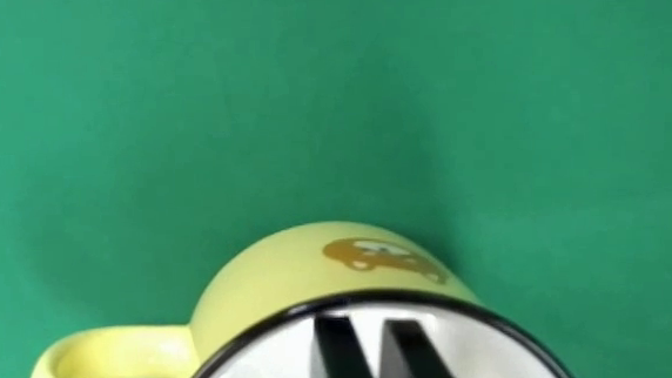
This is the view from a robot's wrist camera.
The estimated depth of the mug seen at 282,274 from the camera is 20 centimetres.
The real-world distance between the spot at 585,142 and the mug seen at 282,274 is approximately 11 centimetres.
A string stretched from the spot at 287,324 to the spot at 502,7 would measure 12 centimetres.
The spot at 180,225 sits 25 centimetres from the camera.
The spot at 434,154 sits 25 centimetres from the camera.
